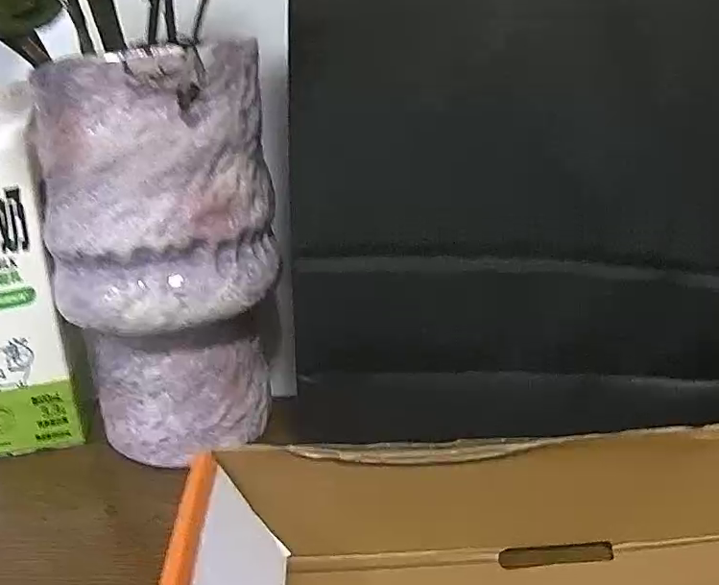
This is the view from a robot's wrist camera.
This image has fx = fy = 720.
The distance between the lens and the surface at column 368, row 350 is 38.2 centimeters.
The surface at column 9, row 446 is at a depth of 43.3 centimeters.
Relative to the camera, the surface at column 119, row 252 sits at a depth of 35.1 centimeters.
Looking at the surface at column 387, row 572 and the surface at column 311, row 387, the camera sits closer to the surface at column 387, row 572.
